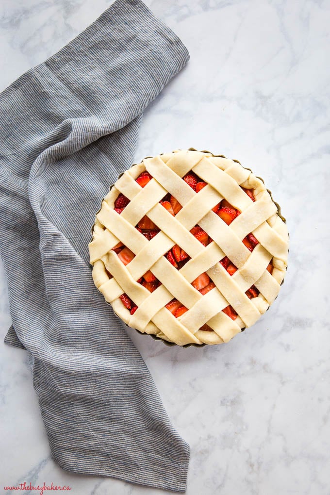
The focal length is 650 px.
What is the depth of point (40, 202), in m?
0.913
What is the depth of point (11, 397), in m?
0.945
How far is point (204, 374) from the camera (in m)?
0.936
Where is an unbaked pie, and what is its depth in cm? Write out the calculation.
Position in the image: (188, 247)
Edges: (99, 211), (279, 284)
Apparent span = sqrt((279 - 99)^2 + (284 - 211)^2) = 194 px
Real span ≈ 24.5 cm
Distance = focal length * real span / apparent span = 650 * 24.5 / 194 = 82.1 cm
